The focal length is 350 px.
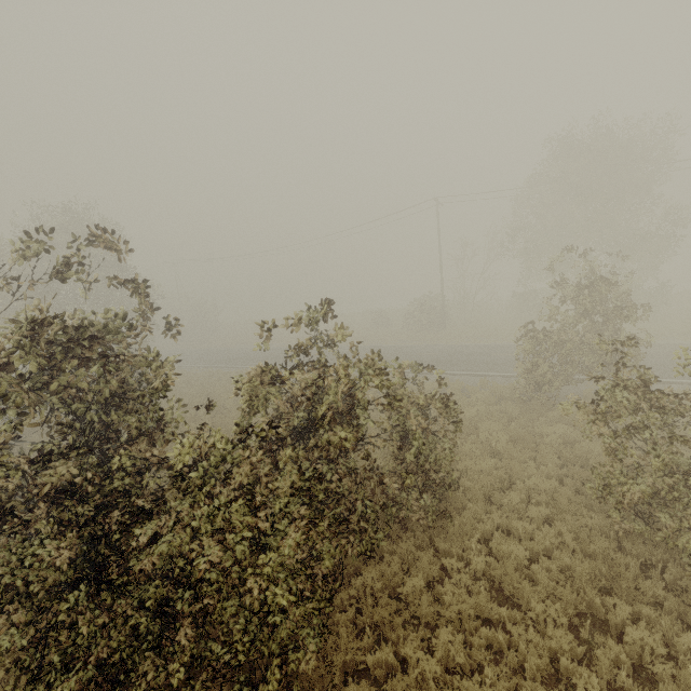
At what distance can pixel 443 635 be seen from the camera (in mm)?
5609

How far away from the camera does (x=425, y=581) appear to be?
7219 mm

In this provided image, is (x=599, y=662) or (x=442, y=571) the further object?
(x=442, y=571)

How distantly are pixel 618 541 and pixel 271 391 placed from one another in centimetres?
828

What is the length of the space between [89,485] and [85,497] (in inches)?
14.4

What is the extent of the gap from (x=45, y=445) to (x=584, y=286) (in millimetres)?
16044

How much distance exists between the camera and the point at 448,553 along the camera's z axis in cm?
778

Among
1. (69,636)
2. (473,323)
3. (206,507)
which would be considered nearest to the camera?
(206,507)

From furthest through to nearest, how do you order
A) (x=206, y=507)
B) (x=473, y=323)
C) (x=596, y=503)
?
1. (x=473, y=323)
2. (x=596, y=503)
3. (x=206, y=507)

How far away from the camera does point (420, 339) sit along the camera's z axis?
3017 centimetres

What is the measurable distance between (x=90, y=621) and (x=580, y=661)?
7.18 meters

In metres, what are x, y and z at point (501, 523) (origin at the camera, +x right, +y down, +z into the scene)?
(3.69, 4.20, 8.18)

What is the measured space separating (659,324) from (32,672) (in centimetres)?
3409

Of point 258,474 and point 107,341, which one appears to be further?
point 107,341

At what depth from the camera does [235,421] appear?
6.32 metres

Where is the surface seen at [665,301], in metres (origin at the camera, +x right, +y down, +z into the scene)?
(23.44, -3.20, 25.30)

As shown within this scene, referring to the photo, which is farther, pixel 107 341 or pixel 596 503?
pixel 596 503

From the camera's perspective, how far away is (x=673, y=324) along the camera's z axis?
2416 cm

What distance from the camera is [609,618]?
227 inches

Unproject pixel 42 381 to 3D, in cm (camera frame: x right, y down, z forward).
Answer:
(-467, 56, 532)

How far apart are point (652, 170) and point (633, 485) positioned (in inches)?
1073
